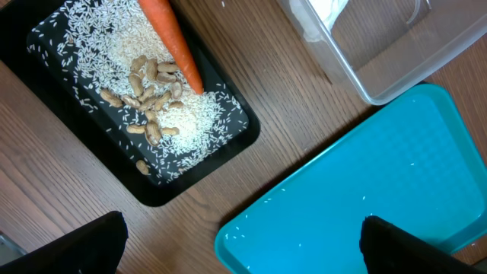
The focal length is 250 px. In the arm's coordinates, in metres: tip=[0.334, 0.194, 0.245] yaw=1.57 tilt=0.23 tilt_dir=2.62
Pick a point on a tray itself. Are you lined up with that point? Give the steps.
Tray itself: at (399, 172)
Where the gripper would land: (222, 114)
Error right in the image ≈ 0.277 m
Error up in the image ≈ -0.093 m
Image right, in the arm's axes = (cos(yaw), sin(yaw)) = (cos(1.57), sin(1.57)) = (0.001, 1.000)
Image up, in the arm's axes = (-sin(yaw), cos(yaw)) = (-1.000, 0.001)
Move = error right · image right + error up · image up = 0.277 · (0.001, 1.000) + (-0.093) · (-1.000, 0.001) = (0.093, 0.277) m
Goal = tip + move = (0.334, 0.194) + (0.093, 0.277) = (0.427, 0.471) m
Length of the move = √(0.093² + 0.277²) = 0.292 m
Lined up (within 0.02 m)? 0.292 ≥ 0.02, so no
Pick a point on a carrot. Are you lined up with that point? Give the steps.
Carrot: at (173, 42)
Where the gripper would land: (222, 114)
Error right in the image ≈ -0.057 m
Error up in the image ≈ 0.090 m
Image right, in the arm's axes = (cos(yaw), sin(yaw)) = (cos(1.57), sin(1.57)) = (0.001, 1.000)
Image up, in the arm's axes = (-sin(yaw), cos(yaw)) = (-1.000, 0.001)
Move = error right · image right + error up · image up = -0.057 · (0.001, 1.000) + 0.090 · (-1.000, 0.001) = (-0.090, -0.057) m
Goal = tip + move = (0.334, 0.194) + (-0.090, -0.057) = (0.244, 0.137) m
Length of the move = √((-0.090)² + (-0.057)²) = 0.107 m
Lined up (within 0.02 m)? 0.107 ≥ 0.02, so no
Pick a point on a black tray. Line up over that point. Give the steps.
Black tray: at (24, 12)
Where the gripper would land: (222, 114)
Error right in the image ≈ -0.219 m
Error up in the image ≈ 0.119 m
Image right, in the arm's axes = (cos(yaw), sin(yaw)) = (cos(1.57), sin(1.57)) = (0.001, 1.000)
Image up, in the arm's axes = (-sin(yaw), cos(yaw)) = (-1.000, 0.001)
Move = error right · image right + error up · image up = -0.219 · (0.001, 1.000) + 0.119 · (-1.000, 0.001) = (-0.119, -0.219) m
Goal = tip + move = (0.334, 0.194) + (-0.119, -0.219) = (0.215, -0.025) m
Length of the move = √((-0.119)² + (-0.219)²) = 0.249 m
Lined up before the move (within 0.02 m)? 0.249 ≥ 0.02, so no
